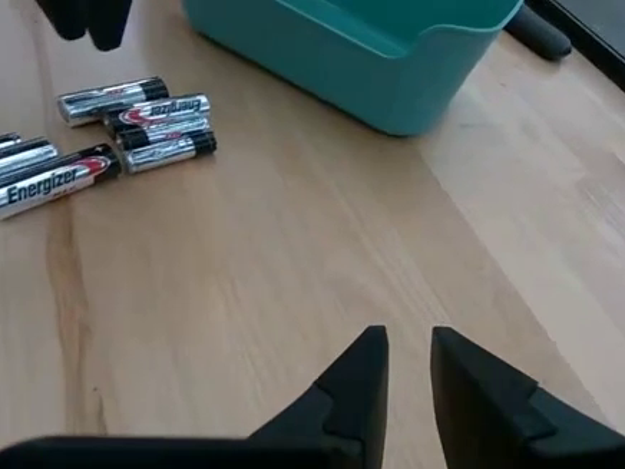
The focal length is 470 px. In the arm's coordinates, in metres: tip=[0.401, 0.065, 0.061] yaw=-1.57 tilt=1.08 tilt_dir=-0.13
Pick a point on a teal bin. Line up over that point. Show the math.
Teal bin: at (382, 56)
Going straight down, the gripper lands at: (348, 444)
Error right in the picture ≈ 0.002 m
Error up in the picture ≈ 0.184 m
Picture right, in the arm's axes = (cos(yaw), sin(yaw)) = (cos(-1.57), sin(-1.57)) = (0.001, -1.000)
Picture up, in the arm's axes = (-sin(yaw), cos(yaw)) = (1.000, 0.001)
Move = error right × picture right + error up × picture up = 0.002 × (0.001, -1.000) + 0.184 × (1.000, 0.001) = (0.184, -0.002) m
New position = tip + move = (0.401, 0.065) + (0.184, -0.002) = (0.585, 0.063) m
Distance to move = √(0.184² + (-0.002)²) = 0.184 m
Lined up already (within 0.02 m)? 0.184 ≥ 0.02, so no
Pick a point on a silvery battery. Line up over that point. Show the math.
Silvery battery: at (197, 144)
Going straight down, the gripper lands at: (348, 444)
Error right in the picture ≈ -0.081 m
Error up in the picture ≈ 0.131 m
Picture right, in the arm's axes = (cos(yaw), sin(yaw)) = (cos(-1.57), sin(-1.57)) = (0.001, -1.000)
Picture up, in the arm's axes = (-sin(yaw), cos(yaw)) = (1.000, 0.001)
Move = error right × picture right + error up × picture up = -0.081 × (0.001, -1.000) + 0.131 × (1.000, 0.001) = (0.131, 0.081) m
New position = tip + move = (0.401, 0.065) + (0.131, 0.081) = (0.532, 0.146) m
Distance to move = √(0.131² + 0.081²) = 0.154 m
Lined up already (within 0.02 m)? 0.154 ≥ 0.02, so no
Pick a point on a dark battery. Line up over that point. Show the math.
Dark battery: at (189, 106)
Going straight down, the gripper lands at: (348, 444)
Error right in the picture ≈ -0.090 m
Error up in the picture ≈ 0.153 m
Picture right, in the arm's axes = (cos(yaw), sin(yaw)) = (cos(-1.57), sin(-1.57)) = (0.001, -1.000)
Picture up, in the arm's axes = (-sin(yaw), cos(yaw)) = (1.000, 0.001)
Move = error right × picture right + error up × picture up = -0.090 × (0.001, -1.000) + 0.153 × (1.000, 0.001) = (0.153, 0.090) m
New position = tip + move = (0.401, 0.065) + (0.153, 0.090) = (0.554, 0.155) m
Distance to move = √(0.153² + 0.090²) = 0.178 m
Lined up already (within 0.02 m)? 0.178 ≥ 0.02, so no
